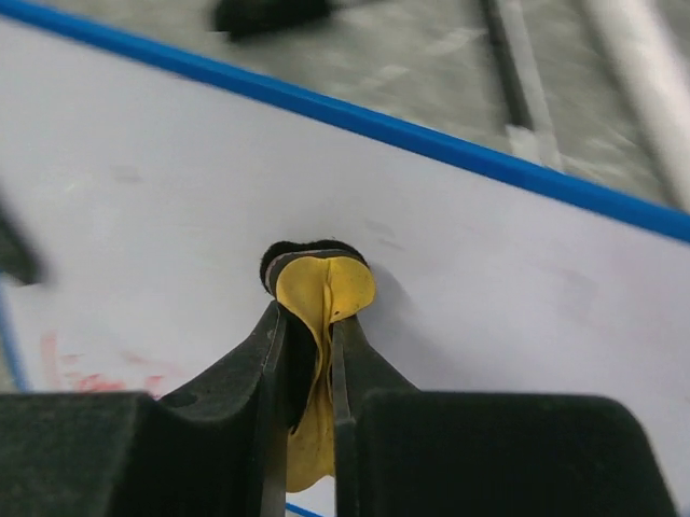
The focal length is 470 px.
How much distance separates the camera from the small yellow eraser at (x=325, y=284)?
127 millimeters.
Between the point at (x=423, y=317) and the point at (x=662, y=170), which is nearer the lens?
The point at (x=423, y=317).
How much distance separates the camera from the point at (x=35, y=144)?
144 millimeters.
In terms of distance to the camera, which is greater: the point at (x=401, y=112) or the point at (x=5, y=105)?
The point at (x=401, y=112).
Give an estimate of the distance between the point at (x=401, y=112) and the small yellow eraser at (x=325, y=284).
175 millimeters.
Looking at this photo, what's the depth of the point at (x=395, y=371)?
89 millimeters.
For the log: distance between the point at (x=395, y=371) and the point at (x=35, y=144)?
134 millimeters.
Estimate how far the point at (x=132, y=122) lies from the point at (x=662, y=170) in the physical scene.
263 millimeters.
